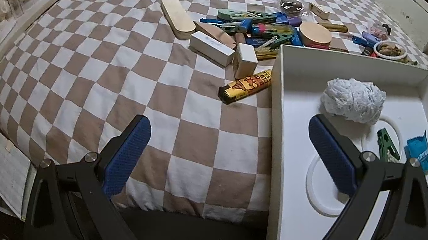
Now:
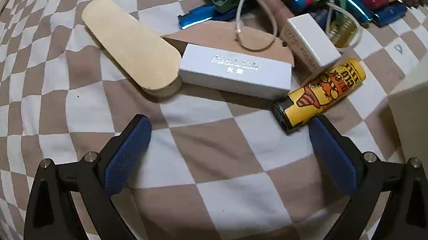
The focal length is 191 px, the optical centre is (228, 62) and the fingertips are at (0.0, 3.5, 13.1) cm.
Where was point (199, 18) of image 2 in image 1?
[210, 22]
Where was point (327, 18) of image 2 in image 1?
[265, 43]
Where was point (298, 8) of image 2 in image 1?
[253, 33]
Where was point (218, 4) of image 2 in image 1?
[220, 20]
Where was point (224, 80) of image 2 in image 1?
[203, 43]
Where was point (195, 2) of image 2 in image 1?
[213, 17]
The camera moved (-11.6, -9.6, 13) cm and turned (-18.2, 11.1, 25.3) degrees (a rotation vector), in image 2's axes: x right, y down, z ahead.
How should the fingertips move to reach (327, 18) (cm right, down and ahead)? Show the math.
In image 1: (265, 43)
Lens distortion: too large to triangulate
Depth ≈ 14.2 cm
Right of the camera ≈ 8.3 cm
Down from the camera ≈ -3.7 cm
From the fingertips = (right, down, depth) − fingertips = (8.3, -3.7, 14.2) − (0.0, 3.5, 13.1) = (8.3, -7.2, 1.1) cm
Is that point where the fingertips would close? no
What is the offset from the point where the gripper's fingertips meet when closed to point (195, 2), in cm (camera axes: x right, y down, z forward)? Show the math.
In image 1: (213, 17)
Lens distortion: small
Corrected for the turn = (213, 17) rotated by (18.2, -11.1, -25.3) degrees = (135, -34)
Shift in x = 135 − 195 = -60 px
Pixels from centre = 135 − 228 = -93 px
Depth = (focal length × move right − pixels from centre × move ahead) ÷ shift = (191 × (-11.6) − (-93) × 13) ÷ (-60) = (-2215.6 − (-1209)) ÷ (-60) = -1006.6 ÷ (-60) = 16.8 cm
Right of the camera ≈ -3.1 cm
Down from the camera ≈ -5.6 cm
From the fingertips = (right, down, depth) − fingertips = (-3.1, -5.6, 16.8) − (0.0, 3.5, 13.1) = (-3.1, -9.1, 3.7) cm
Is that point where the fingertips would close? no
